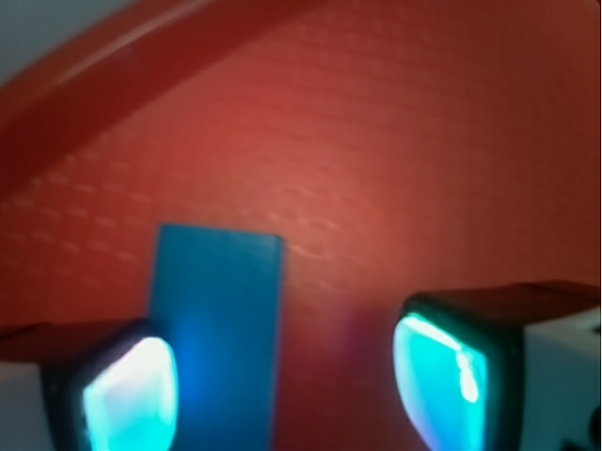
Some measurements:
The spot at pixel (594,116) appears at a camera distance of 11.2 centimetres.
